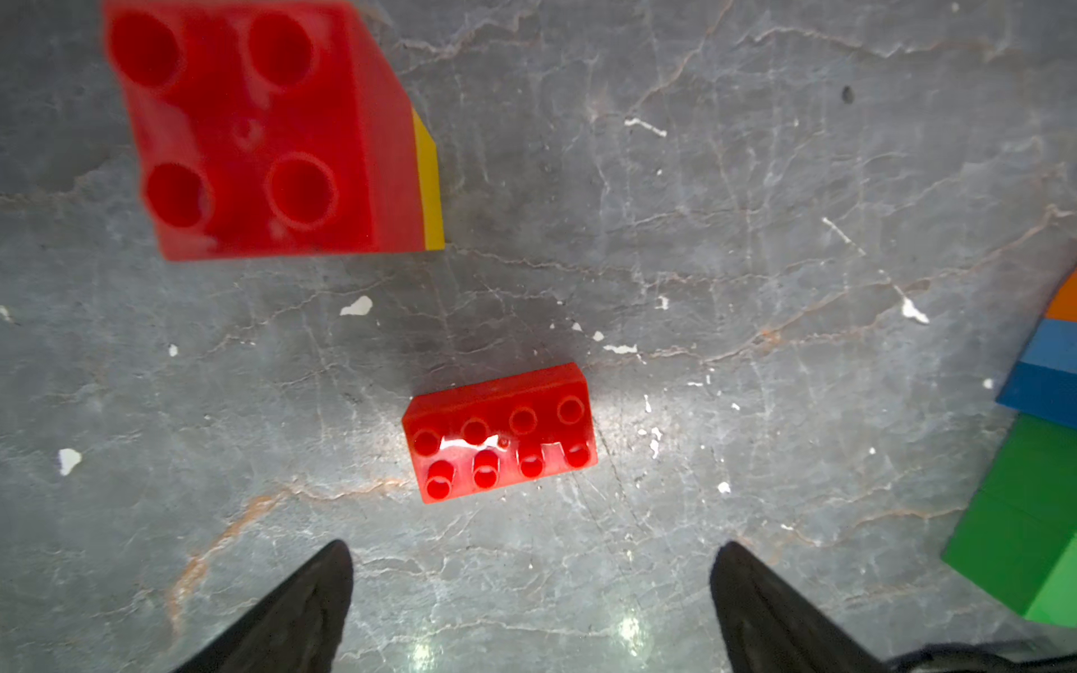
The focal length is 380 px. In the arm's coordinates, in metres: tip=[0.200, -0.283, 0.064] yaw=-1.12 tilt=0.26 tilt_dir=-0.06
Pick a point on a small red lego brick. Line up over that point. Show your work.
Small red lego brick: at (500, 432)
Going straight down, the gripper lands at: (521, 471)
Error right in the picture ≈ -0.006 m
Error up in the picture ≈ 0.012 m
Picture right, in the arm's axes = (cos(yaw), sin(yaw)) = (cos(-1.12), sin(-1.12)) = (0.436, -0.900)
Picture up, in the arm's axes = (-sin(yaw), cos(yaw)) = (0.900, 0.436)
Move = error right · picture right + error up · picture up = -0.006 · (0.436, -0.900) + 0.012 · (0.900, 0.436) = (0.008, 0.011) m
New position = tip + move = (0.200, -0.283) + (0.008, 0.011) = (0.208, -0.272) m
Distance to move = √(0.008² + 0.011²) = 0.014 m
Lined up to begin with (within 0.02 m)? 0.014 < 0.02, so yes
